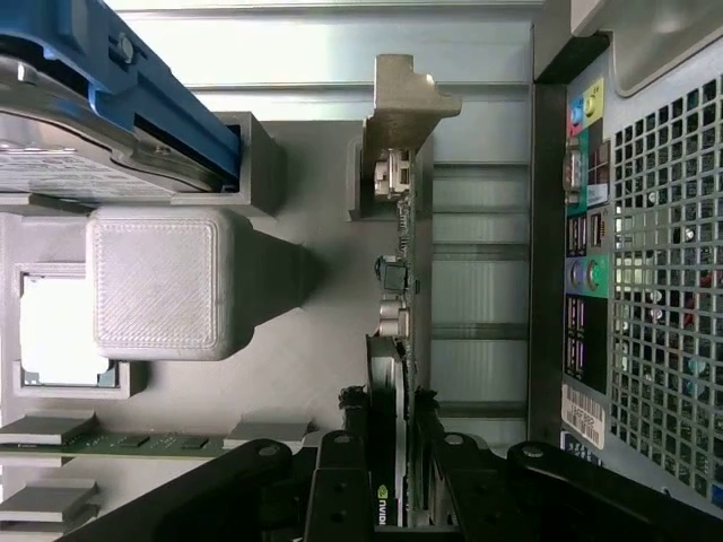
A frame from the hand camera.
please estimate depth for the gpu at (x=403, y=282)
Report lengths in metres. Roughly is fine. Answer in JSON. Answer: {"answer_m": 0.15}
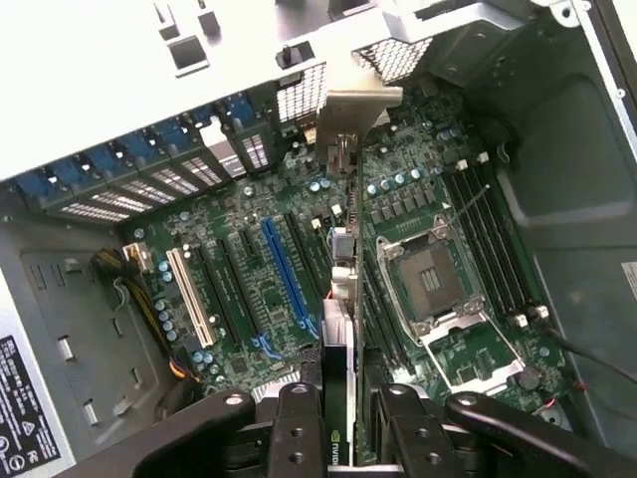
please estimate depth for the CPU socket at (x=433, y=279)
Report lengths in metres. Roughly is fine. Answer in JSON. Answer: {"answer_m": 0.34}
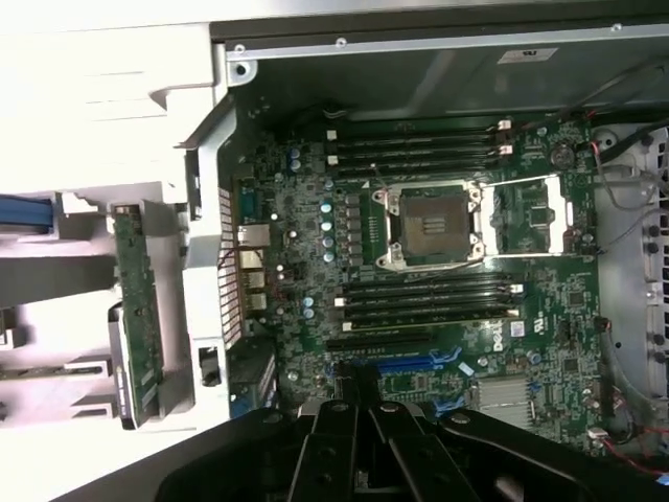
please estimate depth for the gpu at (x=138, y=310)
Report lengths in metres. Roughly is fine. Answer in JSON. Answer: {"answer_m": 0.30}
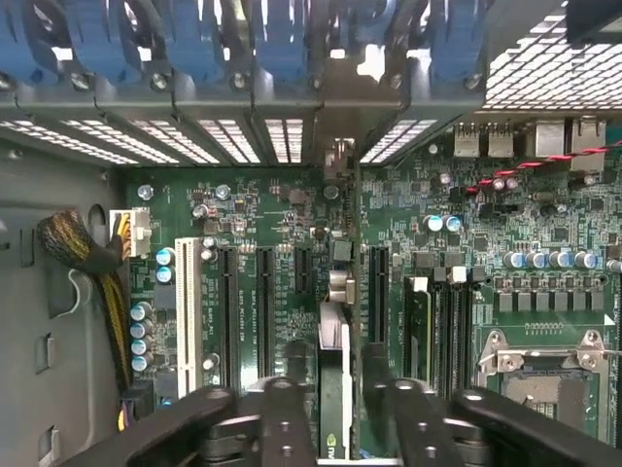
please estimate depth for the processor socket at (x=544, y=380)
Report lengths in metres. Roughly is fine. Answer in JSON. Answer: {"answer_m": 0.21}
